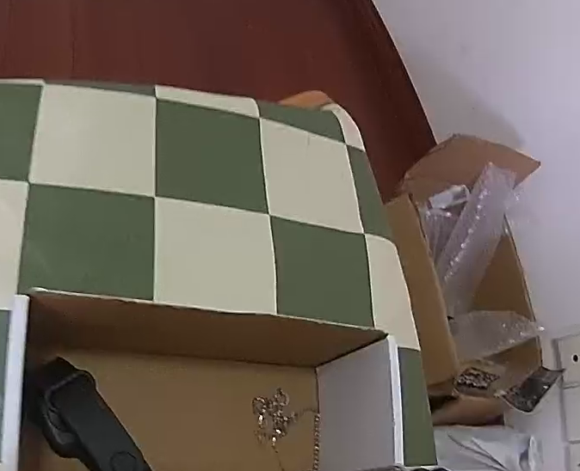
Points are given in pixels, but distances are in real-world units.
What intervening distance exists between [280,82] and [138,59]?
297 millimetres

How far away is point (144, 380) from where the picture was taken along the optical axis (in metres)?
0.257

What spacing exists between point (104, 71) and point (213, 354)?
2.550 ft

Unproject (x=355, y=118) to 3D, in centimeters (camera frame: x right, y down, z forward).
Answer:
(15.5, -26.2, 115.7)

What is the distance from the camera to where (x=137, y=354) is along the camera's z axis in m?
0.259

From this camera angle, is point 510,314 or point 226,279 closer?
point 226,279

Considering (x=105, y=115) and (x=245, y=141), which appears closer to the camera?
(x=105, y=115)

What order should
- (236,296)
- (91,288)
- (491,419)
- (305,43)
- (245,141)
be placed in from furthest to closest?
(305,43) → (491,419) → (245,141) → (236,296) → (91,288)

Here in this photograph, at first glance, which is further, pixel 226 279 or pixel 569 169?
pixel 569 169

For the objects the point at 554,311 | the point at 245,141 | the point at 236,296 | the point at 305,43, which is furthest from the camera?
the point at 305,43

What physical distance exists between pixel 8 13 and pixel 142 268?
864 millimetres

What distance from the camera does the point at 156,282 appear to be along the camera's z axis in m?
0.286

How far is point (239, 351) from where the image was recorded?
0.271 m

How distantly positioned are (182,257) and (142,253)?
0.024 m

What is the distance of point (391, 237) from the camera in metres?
0.394

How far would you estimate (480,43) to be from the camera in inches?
39.35

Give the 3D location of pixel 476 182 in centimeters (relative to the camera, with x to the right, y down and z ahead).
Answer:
(31.6, -10.1, 85.3)

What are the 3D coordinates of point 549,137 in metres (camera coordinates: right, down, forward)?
(0.470, -0.197, 0.859)

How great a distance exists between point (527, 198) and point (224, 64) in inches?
24.57

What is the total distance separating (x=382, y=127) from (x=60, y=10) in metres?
0.719

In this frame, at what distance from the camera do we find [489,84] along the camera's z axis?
3.232 ft

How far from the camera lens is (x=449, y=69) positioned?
42.68 inches

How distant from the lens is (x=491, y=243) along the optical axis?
894 mm
